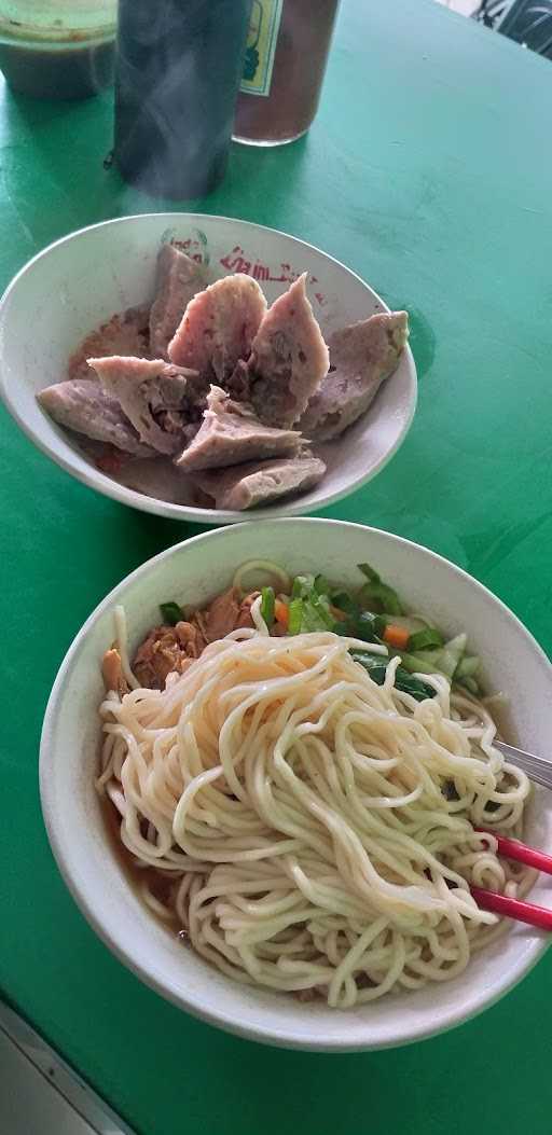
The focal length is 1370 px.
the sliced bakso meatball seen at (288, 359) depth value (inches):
17
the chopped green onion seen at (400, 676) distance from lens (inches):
15
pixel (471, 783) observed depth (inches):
15
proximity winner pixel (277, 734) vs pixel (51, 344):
pixel (277, 734)
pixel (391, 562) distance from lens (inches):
16
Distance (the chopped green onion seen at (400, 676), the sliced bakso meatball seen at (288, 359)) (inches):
5
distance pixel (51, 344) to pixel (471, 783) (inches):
8
